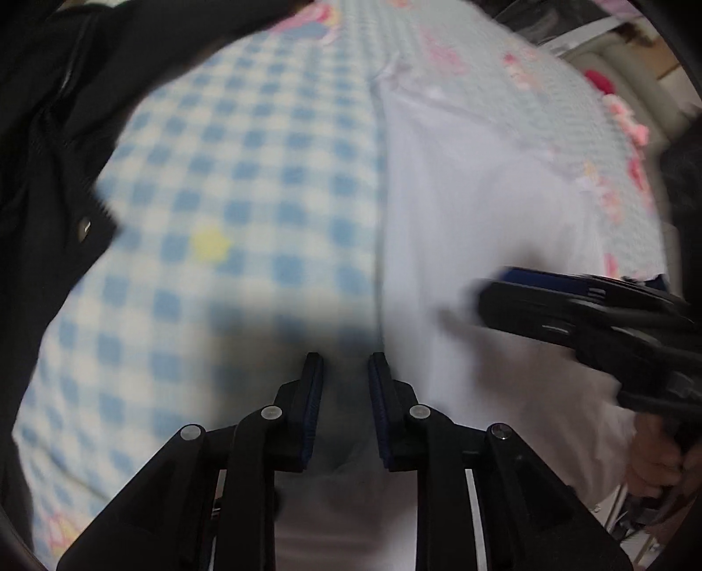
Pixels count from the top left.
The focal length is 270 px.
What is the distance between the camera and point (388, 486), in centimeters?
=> 10.9 centimeters
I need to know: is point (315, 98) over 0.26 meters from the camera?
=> no
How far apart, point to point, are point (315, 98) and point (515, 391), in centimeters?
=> 24.1 centimeters
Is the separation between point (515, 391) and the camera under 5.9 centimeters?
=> no
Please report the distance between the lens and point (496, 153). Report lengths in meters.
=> 0.204 meters
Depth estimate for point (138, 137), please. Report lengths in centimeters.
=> 11.6 centimeters
